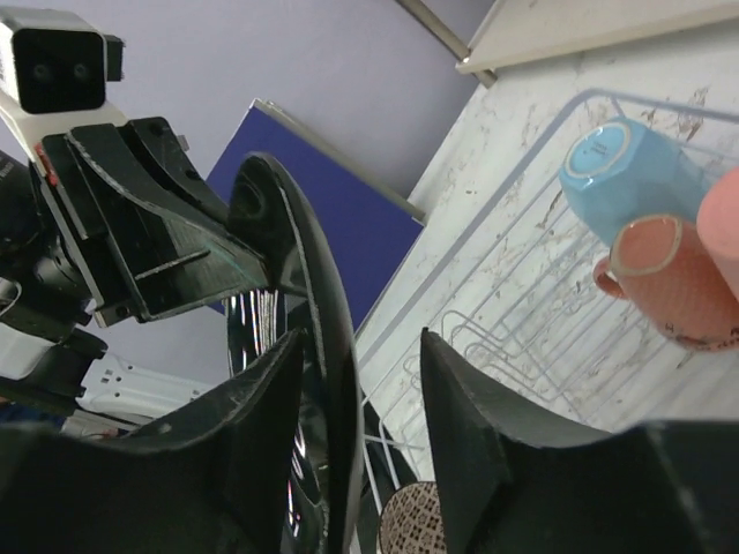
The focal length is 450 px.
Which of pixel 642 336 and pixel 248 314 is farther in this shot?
pixel 642 336

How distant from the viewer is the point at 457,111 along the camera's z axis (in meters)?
0.860

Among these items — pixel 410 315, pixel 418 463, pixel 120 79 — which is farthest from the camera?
pixel 410 315

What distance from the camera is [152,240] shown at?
228 mm

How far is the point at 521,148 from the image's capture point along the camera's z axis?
0.610 meters

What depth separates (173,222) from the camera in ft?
0.702

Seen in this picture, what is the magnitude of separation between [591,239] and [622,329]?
0.108m

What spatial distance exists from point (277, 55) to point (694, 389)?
28.25 inches

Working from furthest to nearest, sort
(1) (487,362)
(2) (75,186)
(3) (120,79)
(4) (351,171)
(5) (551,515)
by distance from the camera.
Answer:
(4) (351,171), (1) (487,362), (3) (120,79), (2) (75,186), (5) (551,515)

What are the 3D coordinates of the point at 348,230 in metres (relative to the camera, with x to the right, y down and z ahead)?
(-0.030, -0.074, 0.700)

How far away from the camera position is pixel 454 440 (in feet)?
0.209

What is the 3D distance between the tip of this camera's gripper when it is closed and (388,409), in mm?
463

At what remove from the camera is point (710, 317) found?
269 mm

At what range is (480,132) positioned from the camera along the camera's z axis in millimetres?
720

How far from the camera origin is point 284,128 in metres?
0.649

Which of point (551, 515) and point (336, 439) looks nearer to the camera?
point (551, 515)

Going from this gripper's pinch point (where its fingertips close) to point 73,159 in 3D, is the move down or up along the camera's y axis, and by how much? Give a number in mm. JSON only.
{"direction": "up", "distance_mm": 78}

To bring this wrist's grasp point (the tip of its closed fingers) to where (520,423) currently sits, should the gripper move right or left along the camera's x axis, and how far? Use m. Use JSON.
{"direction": "right", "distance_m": 0.027}

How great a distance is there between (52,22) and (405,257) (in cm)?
56.3

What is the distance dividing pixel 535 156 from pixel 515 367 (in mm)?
287

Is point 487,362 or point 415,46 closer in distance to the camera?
point 487,362

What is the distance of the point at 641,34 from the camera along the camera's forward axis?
442mm

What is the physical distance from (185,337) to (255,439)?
0.830 m

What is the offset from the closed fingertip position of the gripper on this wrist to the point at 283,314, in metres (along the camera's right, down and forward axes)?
(-0.034, -0.005, 0.044)

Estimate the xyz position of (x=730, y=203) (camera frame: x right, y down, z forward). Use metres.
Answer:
(0.162, -0.033, 0.199)

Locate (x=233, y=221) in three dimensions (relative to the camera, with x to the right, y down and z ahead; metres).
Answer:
(-0.059, -0.025, 0.198)

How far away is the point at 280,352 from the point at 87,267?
0.157 m
